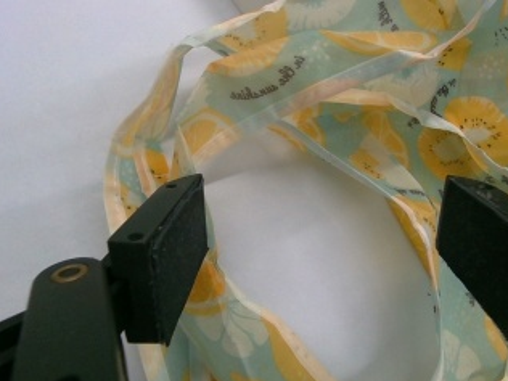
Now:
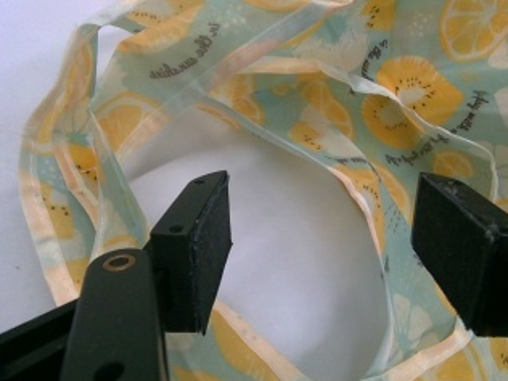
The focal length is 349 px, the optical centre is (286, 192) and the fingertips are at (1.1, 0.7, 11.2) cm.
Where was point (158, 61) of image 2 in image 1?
[241, 84]
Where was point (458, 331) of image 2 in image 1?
out of view
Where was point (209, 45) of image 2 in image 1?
[292, 76]
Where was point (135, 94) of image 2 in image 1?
[214, 111]
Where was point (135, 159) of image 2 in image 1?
[204, 170]
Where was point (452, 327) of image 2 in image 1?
[502, 372]
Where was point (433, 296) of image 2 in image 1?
[483, 337]
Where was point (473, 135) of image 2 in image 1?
out of view
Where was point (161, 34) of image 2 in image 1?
[249, 60]
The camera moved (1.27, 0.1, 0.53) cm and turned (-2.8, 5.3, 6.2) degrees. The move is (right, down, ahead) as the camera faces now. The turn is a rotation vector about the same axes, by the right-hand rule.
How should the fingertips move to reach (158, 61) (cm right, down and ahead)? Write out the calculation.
Match in image 1: (241, 84)
Lens distortion: small
Corrected for the turn = (241, 84) rotated by (2.8, -5.3, -6.2) degrees = (194, 70)
Disparity in x = 194 - 158 = 36 px
Pixels from centre = 194 - 286 = -92 px
Depth = (focal length × move right - pixels from centre × move ahead) / disparity = (349 × 1.27 - (-92) × 0.53) / 36 = (443.23 - (-48.76)) / 36 = 491.99 / 36 = 13.7 cm
Right of the camera = (x - centre x) × depth / focal length = (158 - 286) × 13.7 / 349 = -5.0 cm
Down from the camera = (y - centre y) × depth / focal length = (61 - 192) × 13.7 / 349 = -5.1 cm
Offset = (right, down, depth) - fingertips = (-5.0, -5.1, 13.7) - (1.1, 0.7, 11.2) = (-6.1, -5.8, 2.5) cm
Between the fingers? no
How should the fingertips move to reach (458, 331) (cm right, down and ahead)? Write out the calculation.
Match in image 1: out of view, so can't triangulate
Depth ≈ 16.3 cm
Right of the camera ≈ 8.2 cm
Down from the camera ≈ 6.6 cm
Offset = (right, down, depth) - fingertips = (8.2, 6.6, 16.3) - (1.1, 0.7, 11.2) = (7.1, 5.9, 5.1) cm
Between the fingers? no
